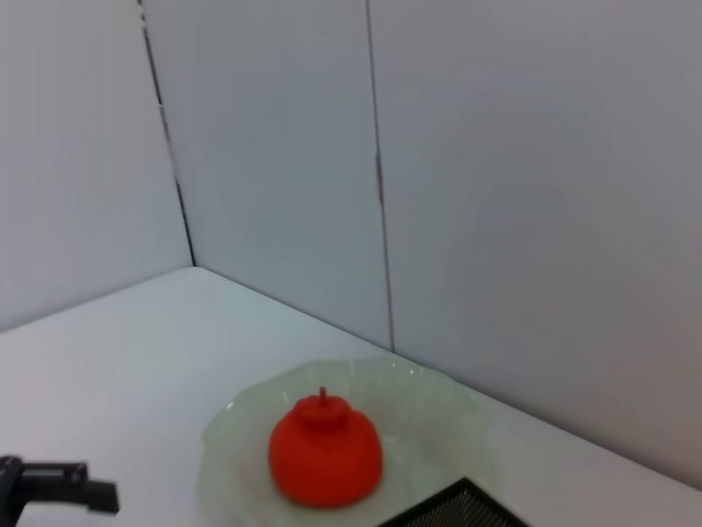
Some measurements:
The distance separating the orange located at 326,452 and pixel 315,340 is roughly 26 centimetres.
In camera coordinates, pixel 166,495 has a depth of 52 centimetres.
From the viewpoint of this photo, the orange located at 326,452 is 48 centimetres away.
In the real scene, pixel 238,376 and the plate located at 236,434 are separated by 16 centimetres, point to point.
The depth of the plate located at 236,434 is 52 centimetres.
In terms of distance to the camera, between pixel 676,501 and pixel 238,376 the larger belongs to pixel 238,376.
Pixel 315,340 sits 73 centimetres from the camera.
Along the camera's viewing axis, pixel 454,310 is 61 centimetres out.
